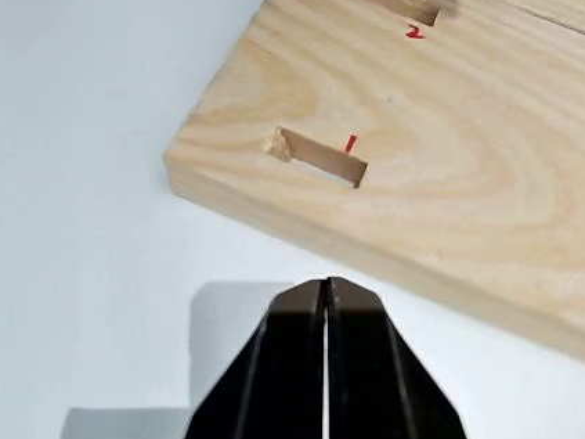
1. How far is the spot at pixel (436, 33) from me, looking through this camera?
17.9 centimeters
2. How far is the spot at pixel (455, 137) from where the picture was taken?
15.5 centimeters
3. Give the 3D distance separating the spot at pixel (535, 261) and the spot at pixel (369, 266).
5.6 centimeters
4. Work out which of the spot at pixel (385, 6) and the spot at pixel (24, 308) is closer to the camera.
the spot at pixel (24, 308)
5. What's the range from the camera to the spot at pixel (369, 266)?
15.0 centimeters
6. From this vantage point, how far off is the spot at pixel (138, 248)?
16.2 centimeters
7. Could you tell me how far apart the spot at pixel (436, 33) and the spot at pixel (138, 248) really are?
14.7 centimeters
